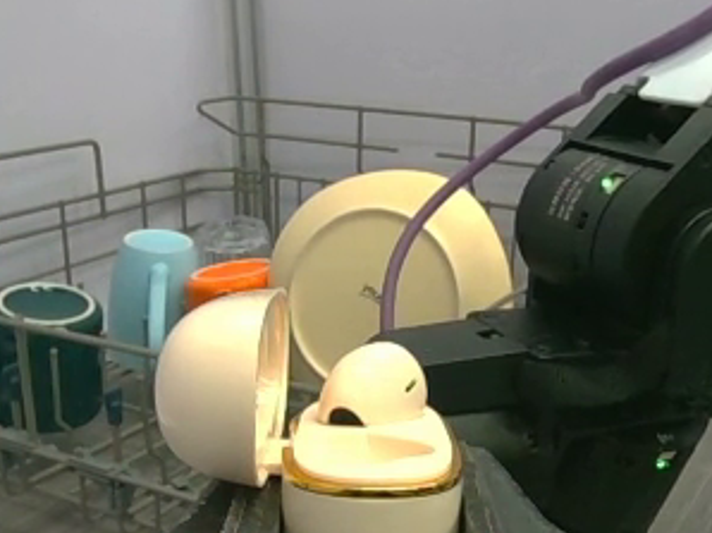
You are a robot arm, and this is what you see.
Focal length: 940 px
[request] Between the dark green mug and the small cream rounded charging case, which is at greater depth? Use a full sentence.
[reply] Between the dark green mug and the small cream rounded charging case, the object deeper in the scene is the dark green mug.
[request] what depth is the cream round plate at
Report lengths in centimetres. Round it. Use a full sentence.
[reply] From where the picture was taken, the cream round plate is about 68 centimetres away.
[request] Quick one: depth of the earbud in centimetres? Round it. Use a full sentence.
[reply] Relative to the camera, the earbud sits at a depth of 13 centimetres.
